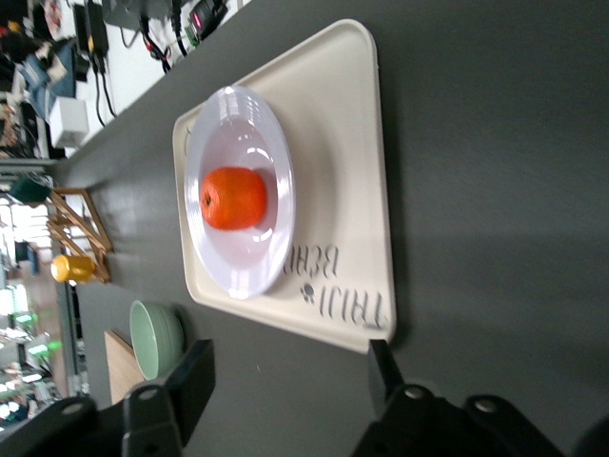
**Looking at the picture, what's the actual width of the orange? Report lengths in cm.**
Approx. 6.8 cm

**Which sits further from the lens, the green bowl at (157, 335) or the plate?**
The green bowl

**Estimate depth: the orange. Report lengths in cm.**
Approx. 36.6 cm

